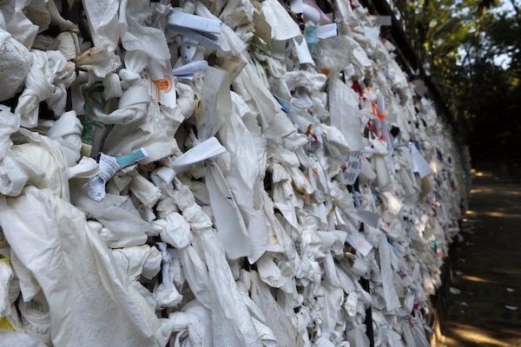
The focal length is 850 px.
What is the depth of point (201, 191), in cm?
98.2
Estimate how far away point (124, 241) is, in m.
0.820
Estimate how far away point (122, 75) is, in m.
0.867
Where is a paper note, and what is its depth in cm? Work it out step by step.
Location: (109, 172)
Edge pixels: (86, 192), (143, 148)
Span in pixels = √((143 - 86)² + (192 - 148)²) = 72 px
True span ≈ 7.0 cm
Distance from the camera = focal length · true span / span in pixels = 850 · 7.0 / 72 = 82.6 cm
